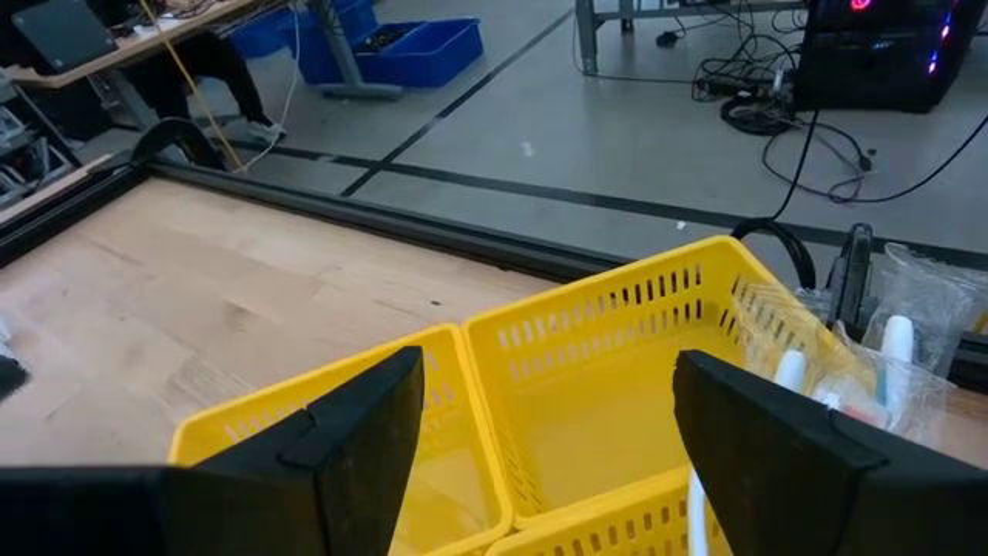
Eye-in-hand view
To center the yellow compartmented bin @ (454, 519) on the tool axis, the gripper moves 3.2 cm to the left and 14.4 cm down.
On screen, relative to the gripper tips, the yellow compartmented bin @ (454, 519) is lower.
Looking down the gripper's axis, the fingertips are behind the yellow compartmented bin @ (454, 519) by 9.5 cm.
